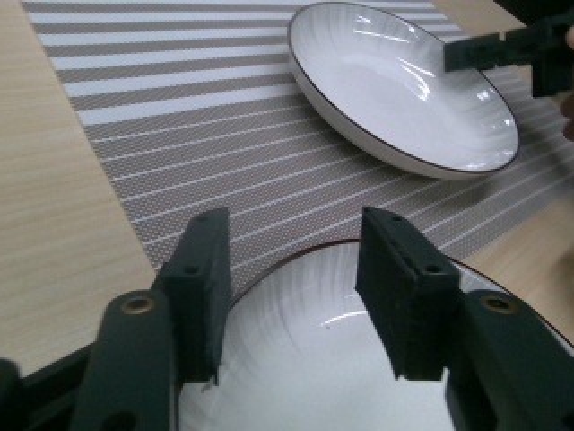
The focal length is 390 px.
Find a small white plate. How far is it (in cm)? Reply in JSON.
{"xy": [426, 117], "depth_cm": 30.6}
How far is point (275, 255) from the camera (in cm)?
18.9
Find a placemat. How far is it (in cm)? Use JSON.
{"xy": [212, 139], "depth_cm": 22.2}
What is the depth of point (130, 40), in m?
0.252
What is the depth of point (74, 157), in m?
0.187
